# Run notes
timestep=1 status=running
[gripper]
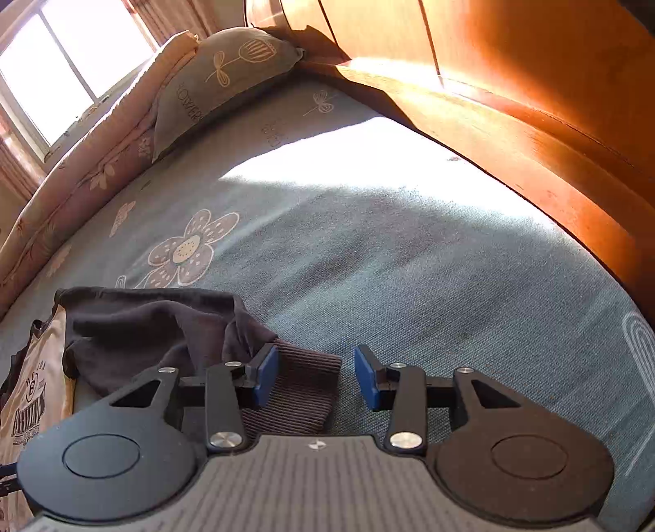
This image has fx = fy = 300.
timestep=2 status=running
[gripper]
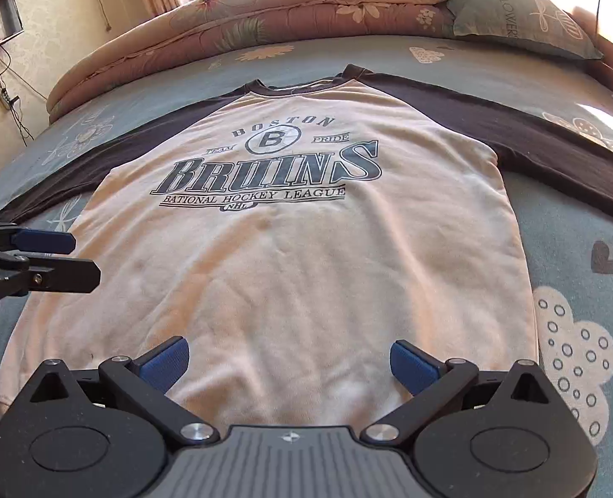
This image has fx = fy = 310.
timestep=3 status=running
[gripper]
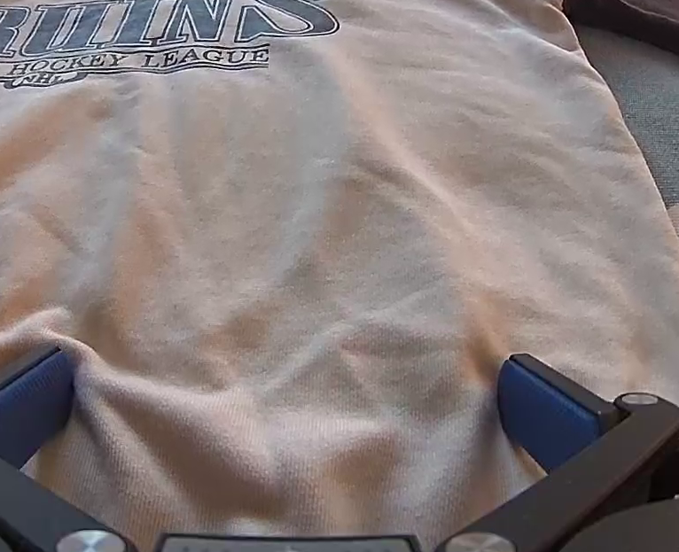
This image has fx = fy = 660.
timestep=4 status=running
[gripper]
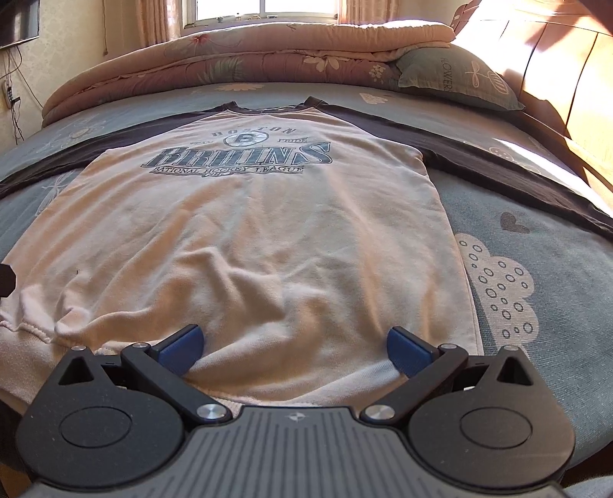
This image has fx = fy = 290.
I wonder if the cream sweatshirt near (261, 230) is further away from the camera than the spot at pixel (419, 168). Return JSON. {"value": false}
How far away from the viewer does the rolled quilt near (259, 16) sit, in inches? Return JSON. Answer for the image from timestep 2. {"value_in": 28.9}
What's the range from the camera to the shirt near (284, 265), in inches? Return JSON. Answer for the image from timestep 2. {"value_in": 8.2}
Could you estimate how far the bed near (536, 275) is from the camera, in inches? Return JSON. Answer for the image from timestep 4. {"value_in": 7.1}
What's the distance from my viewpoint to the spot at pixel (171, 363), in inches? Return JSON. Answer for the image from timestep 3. {"value_in": 6.0}
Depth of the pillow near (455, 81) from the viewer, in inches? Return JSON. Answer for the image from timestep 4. {"value_in": 25.1}
